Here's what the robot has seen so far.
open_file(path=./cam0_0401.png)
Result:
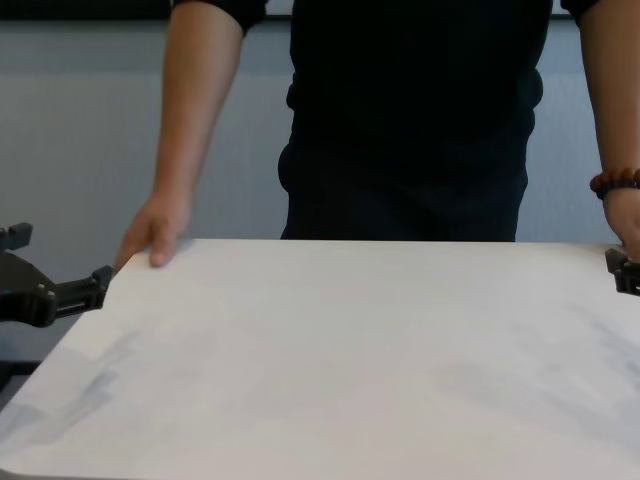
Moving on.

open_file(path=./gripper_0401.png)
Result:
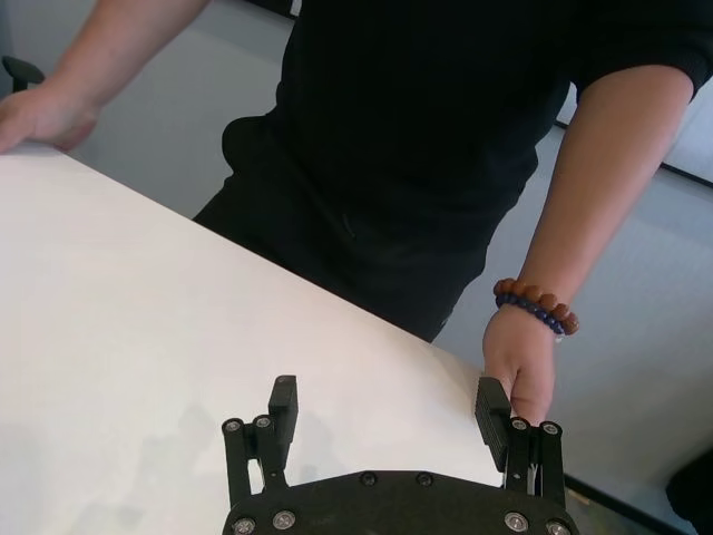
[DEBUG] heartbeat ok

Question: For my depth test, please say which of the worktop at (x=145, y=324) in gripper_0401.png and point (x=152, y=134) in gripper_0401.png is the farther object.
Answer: The more distant is point (x=152, y=134) in gripper_0401.png.

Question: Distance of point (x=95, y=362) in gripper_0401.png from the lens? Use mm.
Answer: Point (x=95, y=362) in gripper_0401.png sits about 263 millimetres away.

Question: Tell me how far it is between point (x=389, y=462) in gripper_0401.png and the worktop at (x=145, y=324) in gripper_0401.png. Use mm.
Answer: approx 189 millimetres

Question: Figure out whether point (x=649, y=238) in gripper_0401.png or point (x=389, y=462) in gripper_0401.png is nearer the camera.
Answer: The closer one is point (x=389, y=462) in gripper_0401.png.

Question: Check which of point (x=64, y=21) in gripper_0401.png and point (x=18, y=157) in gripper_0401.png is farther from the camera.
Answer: Point (x=64, y=21) in gripper_0401.png lies farther out.

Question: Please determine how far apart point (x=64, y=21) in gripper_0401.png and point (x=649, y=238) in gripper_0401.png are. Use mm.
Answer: Around 1832 millimetres.

